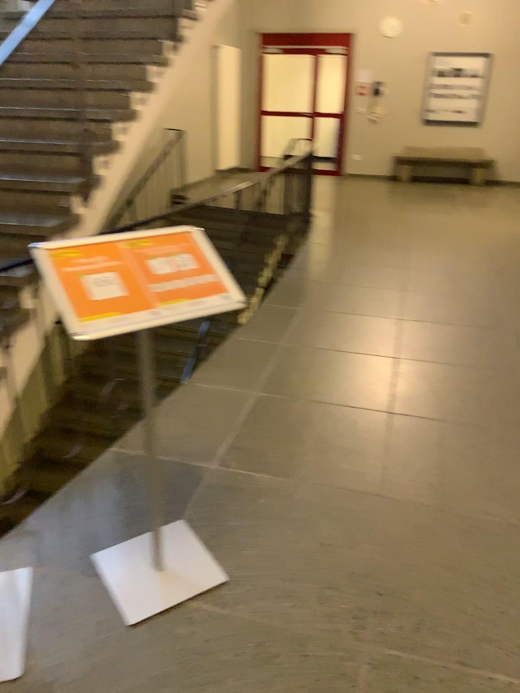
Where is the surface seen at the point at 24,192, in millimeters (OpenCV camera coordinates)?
(-1229, -769, 3006)

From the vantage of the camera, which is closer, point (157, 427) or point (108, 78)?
point (157, 427)

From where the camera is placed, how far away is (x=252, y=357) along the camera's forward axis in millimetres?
3354

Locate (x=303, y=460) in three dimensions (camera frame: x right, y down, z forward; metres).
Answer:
(0.19, 0.52, 2.44)

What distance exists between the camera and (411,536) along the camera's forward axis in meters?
2.02

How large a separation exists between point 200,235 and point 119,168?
226cm

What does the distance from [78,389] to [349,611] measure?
1437mm

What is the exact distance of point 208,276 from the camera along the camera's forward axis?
5.00ft

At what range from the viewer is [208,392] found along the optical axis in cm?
294

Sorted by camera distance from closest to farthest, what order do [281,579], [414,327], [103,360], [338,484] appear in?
1. [281,579]
2. [338,484]
3. [103,360]
4. [414,327]

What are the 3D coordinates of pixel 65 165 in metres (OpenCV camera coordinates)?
(-1.09, -0.98, 3.22)

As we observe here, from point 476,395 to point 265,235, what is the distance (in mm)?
2280

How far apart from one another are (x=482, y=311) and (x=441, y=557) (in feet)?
8.73

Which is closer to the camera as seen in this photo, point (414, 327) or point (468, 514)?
point (468, 514)

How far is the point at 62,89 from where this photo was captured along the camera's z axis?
12.1ft

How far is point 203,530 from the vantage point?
79.5 inches

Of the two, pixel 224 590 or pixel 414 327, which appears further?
pixel 414 327

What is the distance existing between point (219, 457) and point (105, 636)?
92cm

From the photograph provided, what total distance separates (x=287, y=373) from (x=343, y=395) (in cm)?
37

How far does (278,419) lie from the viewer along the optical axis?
8.98 feet

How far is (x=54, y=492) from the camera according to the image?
7.13ft

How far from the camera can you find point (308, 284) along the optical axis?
15.2 feet

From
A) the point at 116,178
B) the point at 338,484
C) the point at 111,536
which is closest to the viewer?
the point at 111,536
